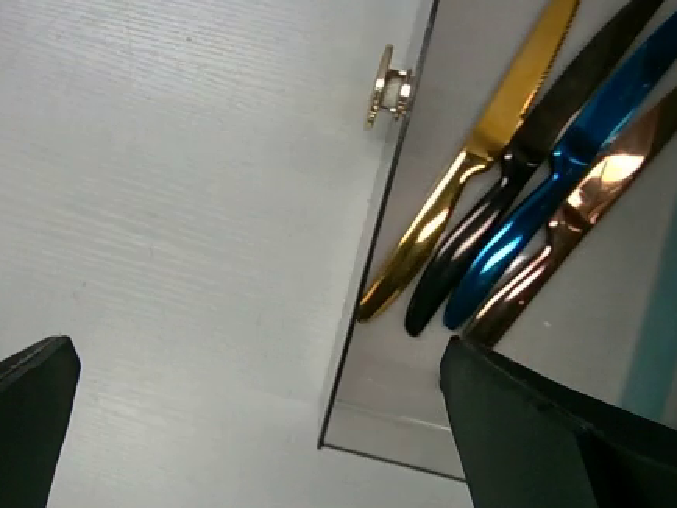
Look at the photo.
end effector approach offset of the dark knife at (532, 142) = 172 mm
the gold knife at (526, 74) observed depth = 311 mm
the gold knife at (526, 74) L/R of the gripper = Right
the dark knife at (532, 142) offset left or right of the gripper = Right 141 mm
